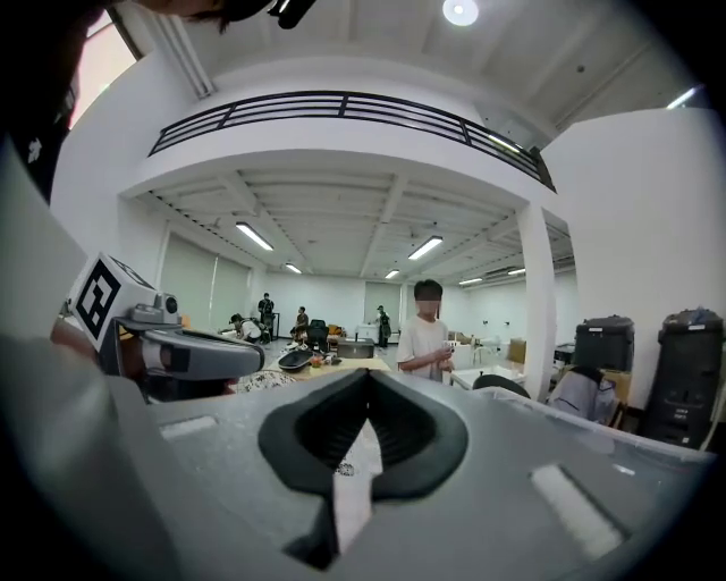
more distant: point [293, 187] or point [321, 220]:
point [321, 220]
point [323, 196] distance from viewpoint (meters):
2.16
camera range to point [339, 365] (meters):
1.98
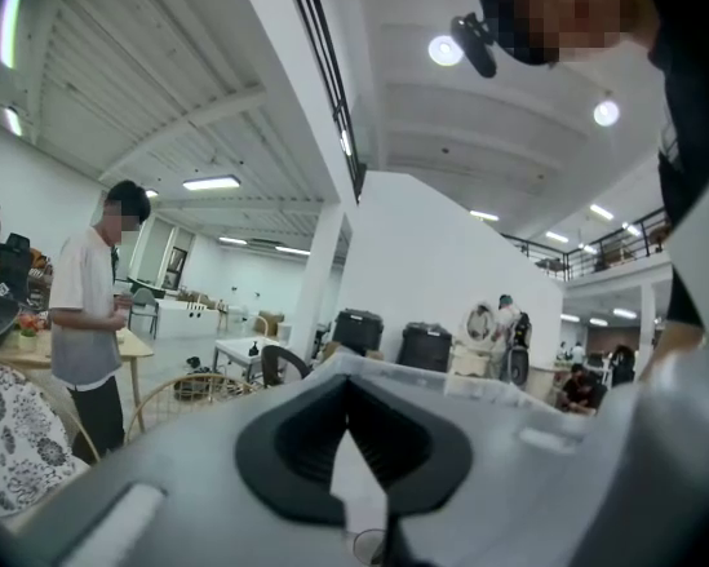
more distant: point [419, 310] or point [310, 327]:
point [419, 310]
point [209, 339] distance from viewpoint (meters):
3.80
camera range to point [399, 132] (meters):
4.73
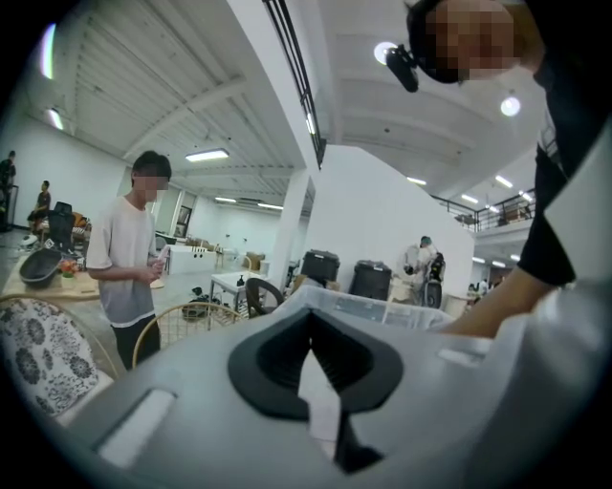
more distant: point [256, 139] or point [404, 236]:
point [404, 236]
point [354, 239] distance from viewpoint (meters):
2.90
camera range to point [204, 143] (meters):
2.17
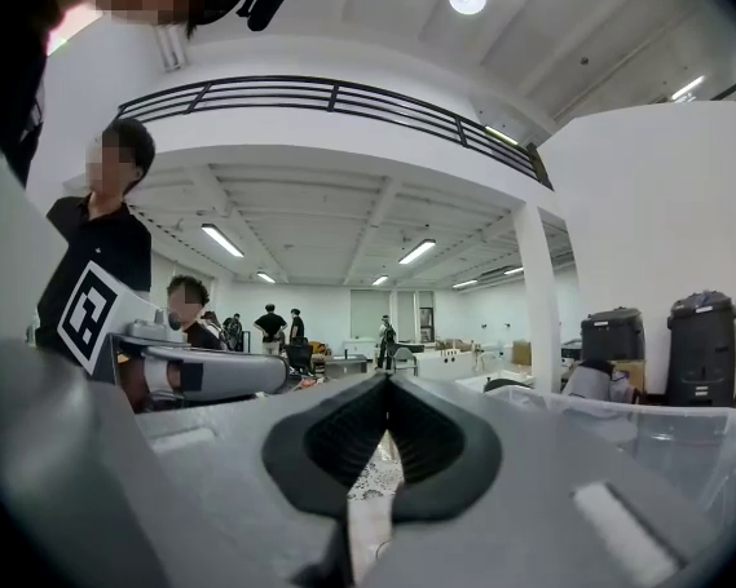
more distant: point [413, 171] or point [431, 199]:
point [431, 199]
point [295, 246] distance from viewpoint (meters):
3.69
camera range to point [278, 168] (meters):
1.66
